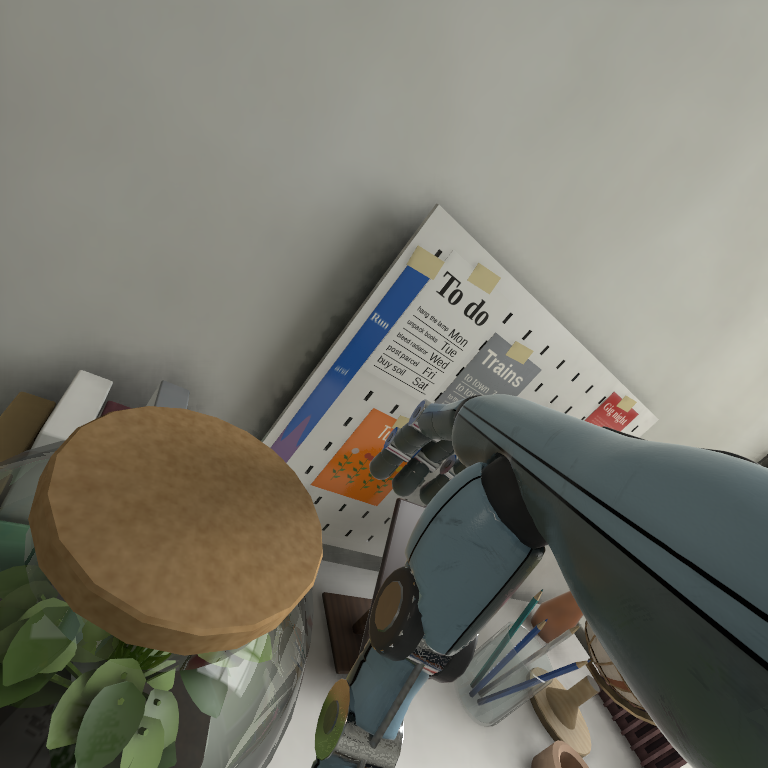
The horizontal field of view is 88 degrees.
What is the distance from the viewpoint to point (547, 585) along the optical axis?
3.050 feet

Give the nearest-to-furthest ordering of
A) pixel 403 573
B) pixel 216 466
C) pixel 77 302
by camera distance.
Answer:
pixel 403 573
pixel 216 466
pixel 77 302

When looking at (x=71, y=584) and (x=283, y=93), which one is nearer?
(x=71, y=584)

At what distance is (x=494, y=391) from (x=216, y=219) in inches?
14.07

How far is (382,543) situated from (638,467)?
582 millimetres

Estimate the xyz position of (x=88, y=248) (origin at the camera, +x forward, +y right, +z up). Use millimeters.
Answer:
(319, -237, 109)

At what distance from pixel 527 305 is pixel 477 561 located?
396mm

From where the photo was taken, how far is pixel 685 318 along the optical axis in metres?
0.578

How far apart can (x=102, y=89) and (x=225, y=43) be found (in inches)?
3.56

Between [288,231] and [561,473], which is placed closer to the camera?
[561,473]

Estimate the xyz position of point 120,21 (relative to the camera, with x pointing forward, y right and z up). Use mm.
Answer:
(259, -172, 237)

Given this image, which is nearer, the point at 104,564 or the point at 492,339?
the point at 104,564

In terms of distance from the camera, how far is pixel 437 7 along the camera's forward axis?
304mm

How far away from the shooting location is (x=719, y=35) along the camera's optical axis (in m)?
0.379

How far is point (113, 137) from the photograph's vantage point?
0.288m

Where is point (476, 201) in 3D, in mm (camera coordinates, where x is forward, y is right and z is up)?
(394, 92, 181)

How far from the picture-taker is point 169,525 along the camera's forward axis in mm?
162

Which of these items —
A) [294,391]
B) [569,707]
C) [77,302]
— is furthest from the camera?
[569,707]

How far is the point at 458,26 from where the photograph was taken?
12.38 inches

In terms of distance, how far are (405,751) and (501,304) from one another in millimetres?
506

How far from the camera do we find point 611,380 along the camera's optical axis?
0.559 meters

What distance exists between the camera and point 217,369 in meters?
0.406

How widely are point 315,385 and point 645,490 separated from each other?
1.222 feet
